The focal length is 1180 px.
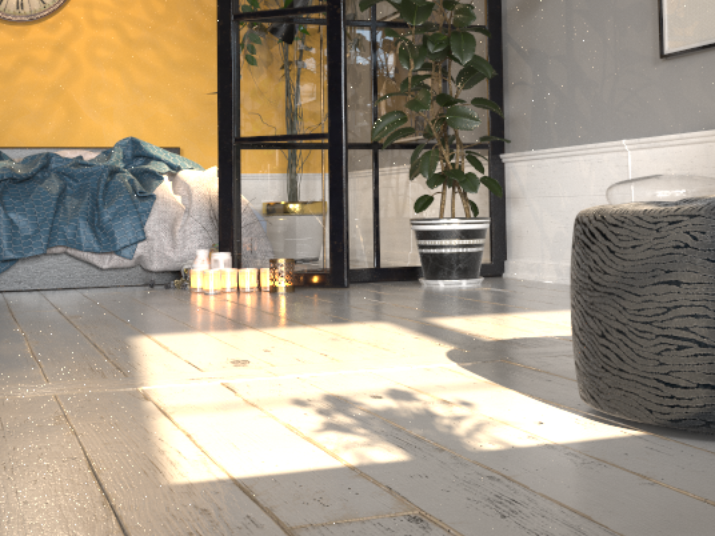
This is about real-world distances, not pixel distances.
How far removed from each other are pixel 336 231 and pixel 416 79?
29.9 inches

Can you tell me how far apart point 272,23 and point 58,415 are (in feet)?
10.9

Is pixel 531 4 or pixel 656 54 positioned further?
pixel 531 4

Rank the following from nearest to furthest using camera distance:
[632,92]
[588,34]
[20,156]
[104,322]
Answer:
[104,322], [632,92], [588,34], [20,156]

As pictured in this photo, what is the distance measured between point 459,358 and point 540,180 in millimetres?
2793

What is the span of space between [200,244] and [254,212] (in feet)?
1.57

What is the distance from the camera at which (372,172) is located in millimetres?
5536

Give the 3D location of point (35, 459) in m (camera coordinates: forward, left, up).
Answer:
(1.75, 0.45, -0.27)

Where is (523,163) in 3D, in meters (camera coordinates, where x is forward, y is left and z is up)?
(5.53, -0.78, 0.49)

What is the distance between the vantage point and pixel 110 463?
1712 mm

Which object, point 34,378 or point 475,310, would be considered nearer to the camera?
point 34,378

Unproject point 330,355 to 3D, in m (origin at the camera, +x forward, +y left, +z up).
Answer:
(2.84, 0.06, -0.20)

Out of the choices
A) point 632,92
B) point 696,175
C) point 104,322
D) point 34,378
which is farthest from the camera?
point 632,92

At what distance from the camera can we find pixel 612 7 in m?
4.68

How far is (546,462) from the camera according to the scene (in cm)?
160

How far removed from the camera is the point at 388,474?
62.2 inches

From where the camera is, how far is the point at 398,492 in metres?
1.47

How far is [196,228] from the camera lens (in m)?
5.65

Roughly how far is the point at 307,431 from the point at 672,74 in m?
2.88

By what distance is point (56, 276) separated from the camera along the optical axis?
5610mm

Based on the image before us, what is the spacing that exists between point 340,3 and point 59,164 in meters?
1.71

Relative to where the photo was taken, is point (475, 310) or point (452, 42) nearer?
point (475, 310)

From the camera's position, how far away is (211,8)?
7929 millimetres
